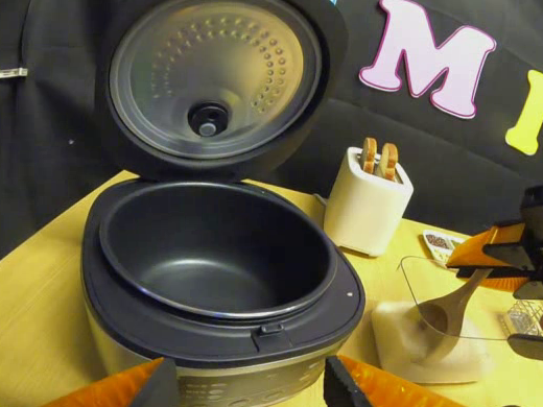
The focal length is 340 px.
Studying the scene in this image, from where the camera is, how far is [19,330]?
255 mm

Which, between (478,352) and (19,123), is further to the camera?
(19,123)

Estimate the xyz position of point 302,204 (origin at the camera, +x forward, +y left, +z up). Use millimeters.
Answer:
(735, -68, -1)

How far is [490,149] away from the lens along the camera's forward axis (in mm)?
812

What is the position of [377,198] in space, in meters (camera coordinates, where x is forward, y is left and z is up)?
(0.543, -0.179, 0.010)

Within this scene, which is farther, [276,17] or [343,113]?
[343,113]

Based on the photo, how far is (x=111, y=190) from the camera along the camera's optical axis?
0.30 meters

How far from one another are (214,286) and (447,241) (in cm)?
60.8

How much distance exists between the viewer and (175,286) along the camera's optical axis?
0.33 metres

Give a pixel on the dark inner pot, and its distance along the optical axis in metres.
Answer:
(210, 247), 0.375 metres

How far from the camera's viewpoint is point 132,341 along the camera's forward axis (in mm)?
166

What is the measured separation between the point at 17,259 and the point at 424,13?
1.03 meters

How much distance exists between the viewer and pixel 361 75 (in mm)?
740

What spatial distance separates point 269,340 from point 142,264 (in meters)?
0.19

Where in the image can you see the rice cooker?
(219, 287)

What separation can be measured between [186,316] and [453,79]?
88.8 centimetres

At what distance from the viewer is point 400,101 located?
76.6 centimetres

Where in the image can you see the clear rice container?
[433, 320]

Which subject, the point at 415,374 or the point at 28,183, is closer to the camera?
the point at 415,374

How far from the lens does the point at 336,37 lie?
0.27m
